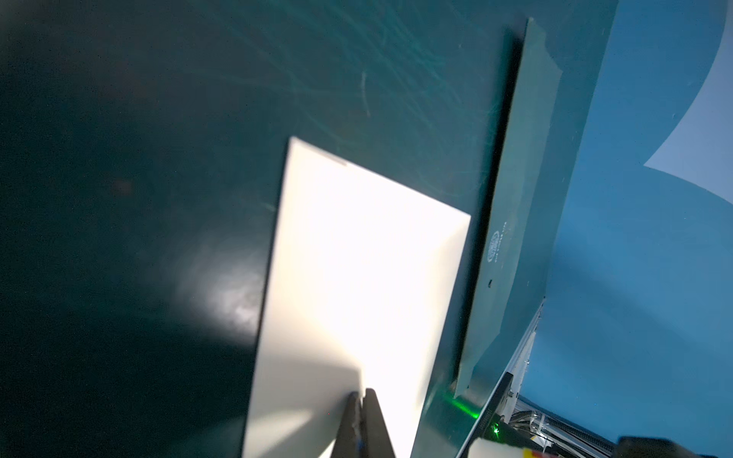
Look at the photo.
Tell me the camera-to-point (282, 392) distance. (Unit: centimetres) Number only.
7.2
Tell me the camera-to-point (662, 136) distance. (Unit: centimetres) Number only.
33.2
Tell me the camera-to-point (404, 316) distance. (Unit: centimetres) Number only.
11.3
